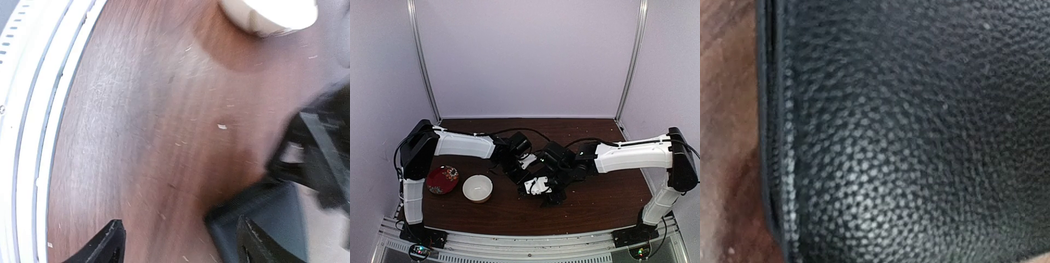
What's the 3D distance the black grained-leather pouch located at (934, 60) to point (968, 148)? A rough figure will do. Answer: About 23 millimeters
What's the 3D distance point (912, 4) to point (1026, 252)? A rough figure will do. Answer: About 76 millimeters
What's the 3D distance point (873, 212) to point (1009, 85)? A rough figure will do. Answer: About 48 millimeters
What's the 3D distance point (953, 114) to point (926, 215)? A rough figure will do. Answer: About 25 millimeters
